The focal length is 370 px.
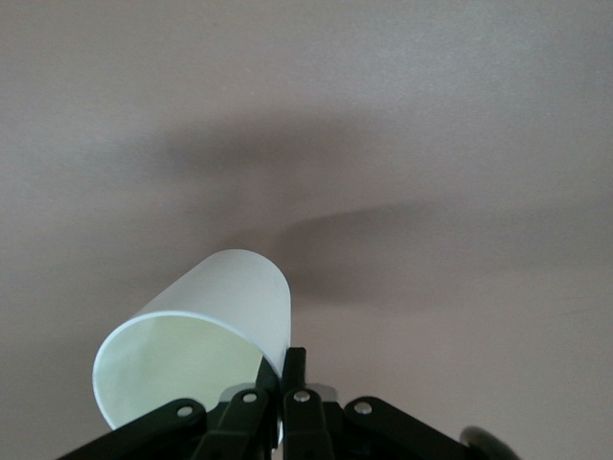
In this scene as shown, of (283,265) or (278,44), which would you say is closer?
(278,44)

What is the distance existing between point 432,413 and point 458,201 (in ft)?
0.540

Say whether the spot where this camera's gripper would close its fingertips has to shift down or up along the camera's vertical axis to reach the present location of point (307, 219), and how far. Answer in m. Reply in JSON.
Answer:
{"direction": "up", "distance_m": 0.067}

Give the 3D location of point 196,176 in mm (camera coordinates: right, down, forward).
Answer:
(-72, -35, 238)

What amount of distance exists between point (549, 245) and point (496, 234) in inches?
1.34

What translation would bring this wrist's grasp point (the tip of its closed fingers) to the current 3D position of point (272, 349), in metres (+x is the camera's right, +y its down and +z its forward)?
(-0.003, -0.016, -0.026)

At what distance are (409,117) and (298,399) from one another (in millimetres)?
168

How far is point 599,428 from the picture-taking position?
10.66 inches

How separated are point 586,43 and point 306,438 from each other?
23.7 centimetres

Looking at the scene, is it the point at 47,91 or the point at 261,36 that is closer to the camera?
the point at 261,36

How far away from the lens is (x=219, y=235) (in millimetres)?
249

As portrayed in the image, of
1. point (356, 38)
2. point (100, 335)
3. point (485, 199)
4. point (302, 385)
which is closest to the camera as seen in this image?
point (302, 385)

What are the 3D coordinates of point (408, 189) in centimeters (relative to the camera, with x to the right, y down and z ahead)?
(6.2, -2.6, 22.9)

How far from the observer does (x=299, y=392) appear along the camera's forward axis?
0.119 m

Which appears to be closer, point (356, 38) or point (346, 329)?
point (356, 38)

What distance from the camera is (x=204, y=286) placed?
148 mm

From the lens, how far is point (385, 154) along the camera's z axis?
22.4cm

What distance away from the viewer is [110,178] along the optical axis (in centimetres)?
24.4

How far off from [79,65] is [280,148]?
0.132m

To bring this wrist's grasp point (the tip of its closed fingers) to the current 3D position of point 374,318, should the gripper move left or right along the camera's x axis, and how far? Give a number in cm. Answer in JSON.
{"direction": "right", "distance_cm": 5.6}

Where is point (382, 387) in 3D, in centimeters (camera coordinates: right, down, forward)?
(5.5, 11.7, 27.6)

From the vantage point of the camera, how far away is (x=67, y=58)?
0.222 meters

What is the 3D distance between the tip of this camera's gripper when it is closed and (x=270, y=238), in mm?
101

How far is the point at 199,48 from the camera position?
8.43 inches

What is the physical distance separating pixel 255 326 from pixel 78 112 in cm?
19.3

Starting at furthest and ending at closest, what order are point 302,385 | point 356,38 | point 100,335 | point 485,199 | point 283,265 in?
point 100,335 > point 283,265 > point 485,199 > point 356,38 > point 302,385

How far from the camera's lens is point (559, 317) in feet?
0.810
